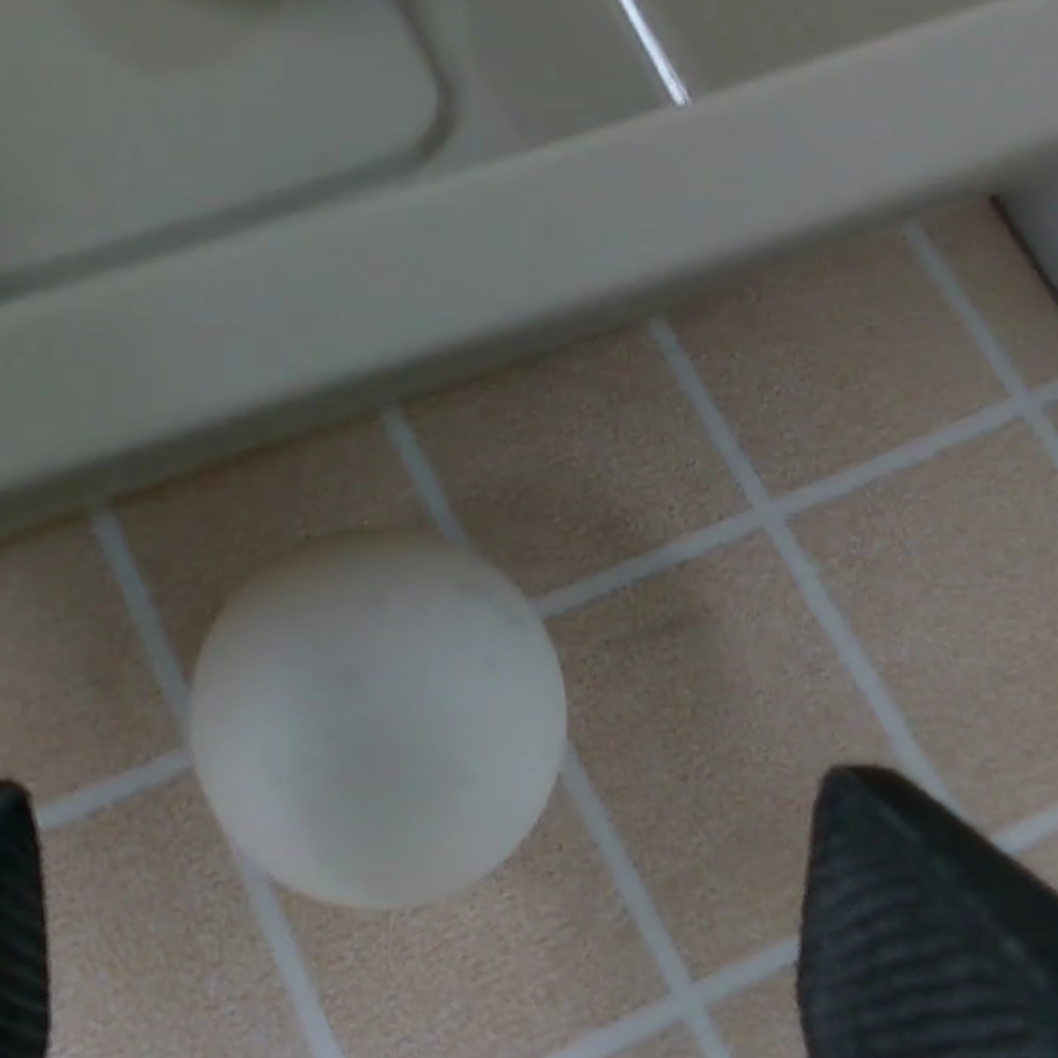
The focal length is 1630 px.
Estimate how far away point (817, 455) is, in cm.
21.0
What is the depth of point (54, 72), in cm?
22.2
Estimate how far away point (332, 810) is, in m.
0.15
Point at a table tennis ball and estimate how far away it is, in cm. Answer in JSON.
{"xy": [377, 716], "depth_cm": 15.5}
